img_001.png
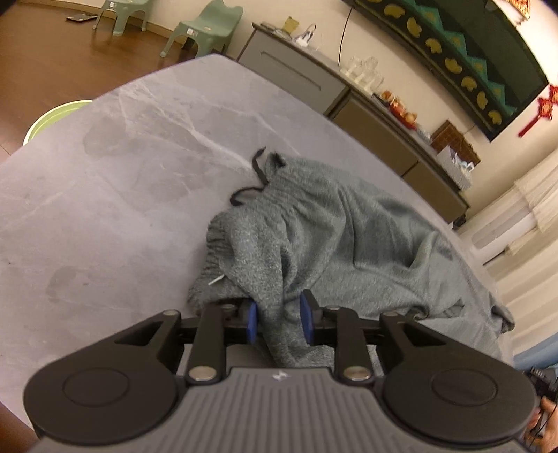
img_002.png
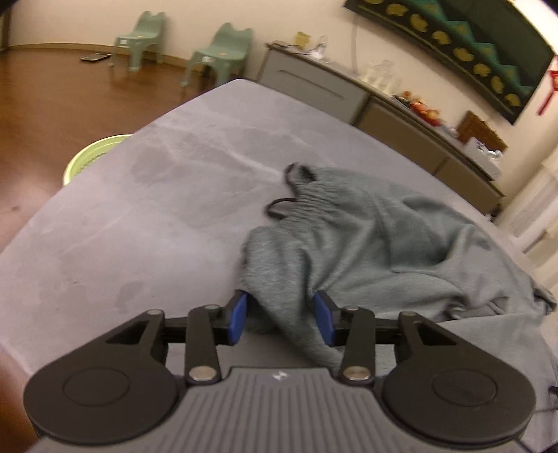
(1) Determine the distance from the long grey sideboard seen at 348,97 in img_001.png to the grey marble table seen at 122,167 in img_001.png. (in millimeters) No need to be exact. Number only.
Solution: 1353
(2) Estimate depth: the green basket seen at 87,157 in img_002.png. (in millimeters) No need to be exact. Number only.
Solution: 498
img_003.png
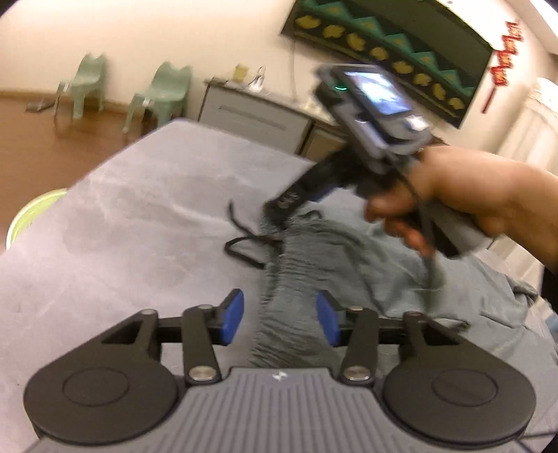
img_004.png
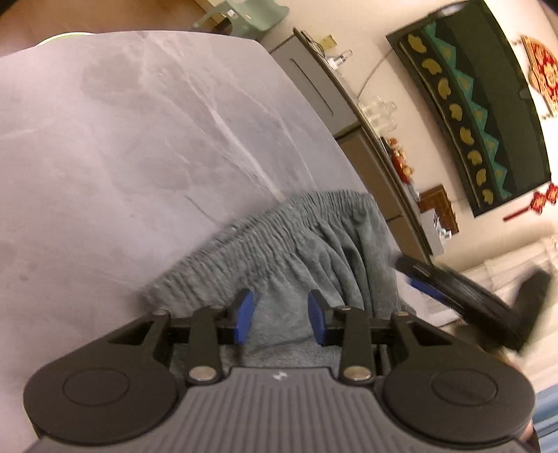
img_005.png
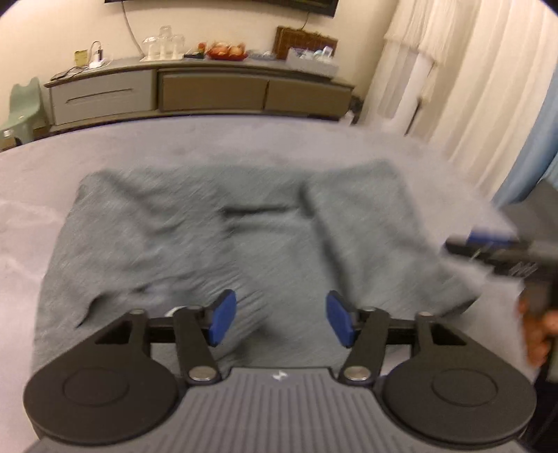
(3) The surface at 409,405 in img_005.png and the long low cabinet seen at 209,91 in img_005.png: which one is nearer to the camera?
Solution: surface at 409,405 in img_005.png
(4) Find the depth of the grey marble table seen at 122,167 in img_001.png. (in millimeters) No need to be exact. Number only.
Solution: 220
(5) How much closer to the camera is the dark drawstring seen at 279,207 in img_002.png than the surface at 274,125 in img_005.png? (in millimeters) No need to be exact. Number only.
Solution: 146
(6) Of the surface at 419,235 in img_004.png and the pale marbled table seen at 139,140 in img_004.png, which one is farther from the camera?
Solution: surface at 419,235 in img_004.png
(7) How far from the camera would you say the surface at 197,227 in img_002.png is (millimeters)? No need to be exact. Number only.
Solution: 255
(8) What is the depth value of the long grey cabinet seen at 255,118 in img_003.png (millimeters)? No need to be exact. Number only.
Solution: 1343
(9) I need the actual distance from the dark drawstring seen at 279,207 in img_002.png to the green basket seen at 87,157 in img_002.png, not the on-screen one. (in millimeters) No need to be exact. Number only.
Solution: 545
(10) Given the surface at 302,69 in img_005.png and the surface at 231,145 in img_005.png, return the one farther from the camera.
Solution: surface at 302,69 in img_005.png
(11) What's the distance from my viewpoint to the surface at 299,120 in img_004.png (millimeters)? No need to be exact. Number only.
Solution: 409
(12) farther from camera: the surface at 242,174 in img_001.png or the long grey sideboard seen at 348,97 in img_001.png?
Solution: long grey sideboard seen at 348,97 in img_001.png
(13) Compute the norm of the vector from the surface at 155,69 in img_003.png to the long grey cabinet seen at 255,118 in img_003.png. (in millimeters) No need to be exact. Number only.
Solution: 919
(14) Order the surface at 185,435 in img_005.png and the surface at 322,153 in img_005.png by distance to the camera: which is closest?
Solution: surface at 185,435 in img_005.png
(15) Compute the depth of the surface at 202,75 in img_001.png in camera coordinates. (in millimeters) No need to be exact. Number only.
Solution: 397
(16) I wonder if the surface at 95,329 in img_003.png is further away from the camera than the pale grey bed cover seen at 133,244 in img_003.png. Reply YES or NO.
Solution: NO
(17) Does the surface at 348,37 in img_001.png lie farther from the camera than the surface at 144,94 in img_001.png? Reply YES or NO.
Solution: YES
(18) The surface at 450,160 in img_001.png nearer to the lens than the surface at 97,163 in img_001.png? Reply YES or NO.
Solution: NO
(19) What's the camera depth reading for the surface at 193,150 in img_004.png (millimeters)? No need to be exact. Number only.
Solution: 201
